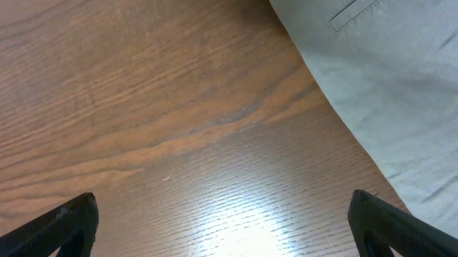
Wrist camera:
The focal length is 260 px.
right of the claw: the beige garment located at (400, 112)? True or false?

true

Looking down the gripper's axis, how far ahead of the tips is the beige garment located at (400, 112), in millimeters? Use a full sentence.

Projected onto the approach axis, the distance from the fingertips to the beige garment located at (400, 112) comes to 121mm.

